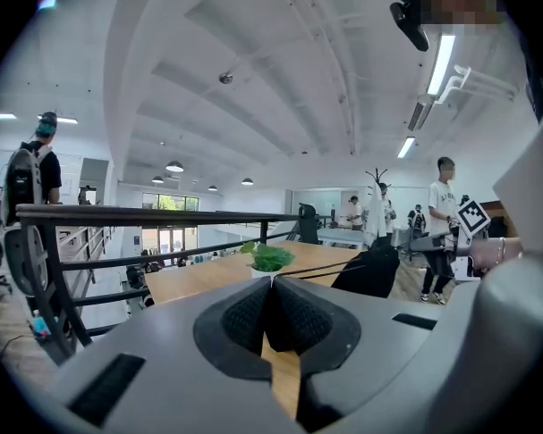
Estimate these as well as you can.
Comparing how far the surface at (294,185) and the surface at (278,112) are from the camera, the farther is the surface at (294,185).
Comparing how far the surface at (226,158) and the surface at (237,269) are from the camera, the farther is the surface at (226,158).
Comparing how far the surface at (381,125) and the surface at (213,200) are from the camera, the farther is the surface at (213,200).
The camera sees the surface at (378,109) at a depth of 2.19 m.
